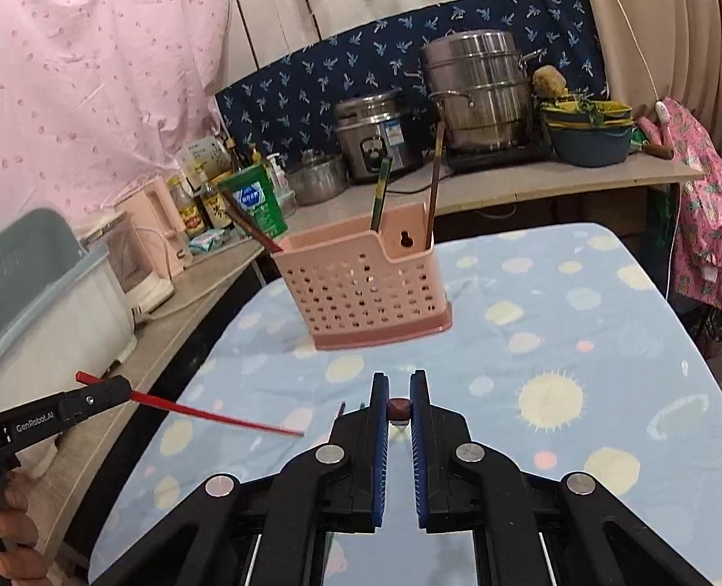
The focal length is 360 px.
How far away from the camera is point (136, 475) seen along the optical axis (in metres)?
0.364

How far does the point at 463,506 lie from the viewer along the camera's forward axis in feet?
0.197

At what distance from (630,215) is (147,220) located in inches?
47.07

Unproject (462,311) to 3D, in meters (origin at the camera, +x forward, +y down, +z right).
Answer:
(0.439, 0.023, 0.128)

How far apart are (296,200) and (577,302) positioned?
0.861 m

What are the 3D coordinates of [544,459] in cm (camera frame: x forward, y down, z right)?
(23.5, 13.4, 14.3)

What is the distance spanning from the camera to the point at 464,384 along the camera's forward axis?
0.336 meters

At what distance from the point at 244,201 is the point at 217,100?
773 millimetres

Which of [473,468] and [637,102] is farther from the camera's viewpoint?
[637,102]

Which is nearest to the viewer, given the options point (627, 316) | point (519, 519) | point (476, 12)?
point (519, 519)

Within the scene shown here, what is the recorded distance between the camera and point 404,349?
41.2cm

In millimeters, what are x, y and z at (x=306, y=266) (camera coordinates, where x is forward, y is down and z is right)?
(407, -30, -62)

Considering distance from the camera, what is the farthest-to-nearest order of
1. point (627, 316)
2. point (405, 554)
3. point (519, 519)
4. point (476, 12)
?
point (476, 12)
point (627, 316)
point (405, 554)
point (519, 519)

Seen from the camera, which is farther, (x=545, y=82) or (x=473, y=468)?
(x=545, y=82)

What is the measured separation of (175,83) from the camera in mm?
965

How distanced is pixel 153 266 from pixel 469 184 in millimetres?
760

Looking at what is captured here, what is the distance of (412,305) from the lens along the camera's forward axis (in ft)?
1.350

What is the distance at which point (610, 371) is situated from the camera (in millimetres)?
271

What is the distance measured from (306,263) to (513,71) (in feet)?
2.403

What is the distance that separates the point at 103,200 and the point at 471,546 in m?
1.050

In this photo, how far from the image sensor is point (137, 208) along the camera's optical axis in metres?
0.715

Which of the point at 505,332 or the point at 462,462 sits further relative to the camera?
the point at 505,332

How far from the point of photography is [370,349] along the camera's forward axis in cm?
43.5
